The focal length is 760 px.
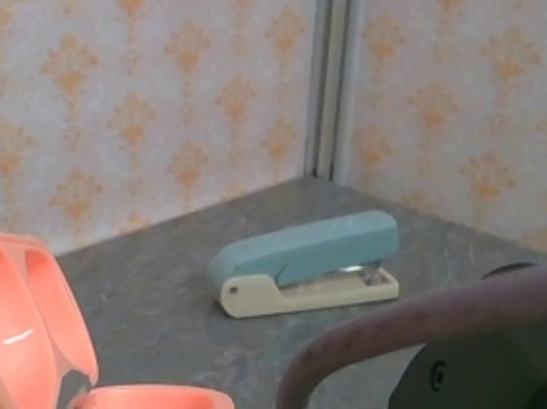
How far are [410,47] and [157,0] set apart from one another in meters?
0.29

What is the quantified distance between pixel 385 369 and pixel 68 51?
37.8cm

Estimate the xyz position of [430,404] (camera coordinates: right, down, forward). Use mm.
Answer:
(32, 41, 163)

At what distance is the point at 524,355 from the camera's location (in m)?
0.14

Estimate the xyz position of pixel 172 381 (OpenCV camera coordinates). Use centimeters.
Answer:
(-6.7, 11.8, 50.1)

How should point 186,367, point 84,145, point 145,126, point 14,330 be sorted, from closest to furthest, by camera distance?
point 14,330
point 186,367
point 84,145
point 145,126

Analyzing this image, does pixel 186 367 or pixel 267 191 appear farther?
pixel 267 191

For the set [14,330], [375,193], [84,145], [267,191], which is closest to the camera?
[14,330]

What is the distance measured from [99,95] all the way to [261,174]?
26.1cm

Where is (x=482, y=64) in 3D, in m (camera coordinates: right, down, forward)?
(0.203, -0.139, 0.812)

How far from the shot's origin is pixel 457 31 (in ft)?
2.69

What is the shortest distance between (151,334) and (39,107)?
0.784 ft

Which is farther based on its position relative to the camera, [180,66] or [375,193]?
[375,193]

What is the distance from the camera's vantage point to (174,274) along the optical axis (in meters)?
0.65

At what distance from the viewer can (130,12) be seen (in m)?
0.70

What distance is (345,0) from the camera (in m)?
0.87

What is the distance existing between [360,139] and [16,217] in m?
0.43

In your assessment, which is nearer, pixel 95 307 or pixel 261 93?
pixel 95 307

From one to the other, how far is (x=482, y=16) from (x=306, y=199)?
247mm

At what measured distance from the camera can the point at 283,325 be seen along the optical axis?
584 millimetres

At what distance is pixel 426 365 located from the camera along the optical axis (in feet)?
0.56

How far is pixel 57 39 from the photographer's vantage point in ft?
2.13

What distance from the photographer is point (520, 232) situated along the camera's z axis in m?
0.82
